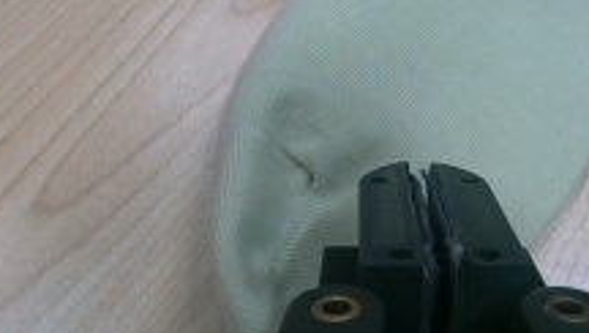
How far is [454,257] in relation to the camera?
7.3 centimetres

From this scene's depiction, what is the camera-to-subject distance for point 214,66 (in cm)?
13.0

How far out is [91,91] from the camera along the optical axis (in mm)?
126

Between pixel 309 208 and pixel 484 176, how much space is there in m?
0.04

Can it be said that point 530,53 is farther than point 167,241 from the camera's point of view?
Yes

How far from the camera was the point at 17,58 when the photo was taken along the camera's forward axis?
13.0cm

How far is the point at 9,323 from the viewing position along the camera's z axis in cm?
10.4

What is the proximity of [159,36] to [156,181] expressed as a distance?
0.04 meters

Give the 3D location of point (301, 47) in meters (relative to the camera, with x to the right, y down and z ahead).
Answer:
(0.002, -0.025, 0.125)

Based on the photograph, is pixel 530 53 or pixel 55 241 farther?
pixel 530 53

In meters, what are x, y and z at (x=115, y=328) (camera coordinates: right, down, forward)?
(-0.030, 0.028, 0.103)

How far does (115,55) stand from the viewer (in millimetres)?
130

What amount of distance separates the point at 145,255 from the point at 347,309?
52 mm

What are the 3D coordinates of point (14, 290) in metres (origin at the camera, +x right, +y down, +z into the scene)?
(-0.048, 0.021, 0.106)

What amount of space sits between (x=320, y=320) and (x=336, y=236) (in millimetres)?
33

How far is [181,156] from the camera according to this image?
0.391 feet

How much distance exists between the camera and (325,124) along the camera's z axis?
0.12 metres

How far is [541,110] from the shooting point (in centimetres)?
12.5

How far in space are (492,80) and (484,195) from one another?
5.1 cm

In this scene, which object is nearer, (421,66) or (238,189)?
(238,189)

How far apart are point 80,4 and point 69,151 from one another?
0.04 m
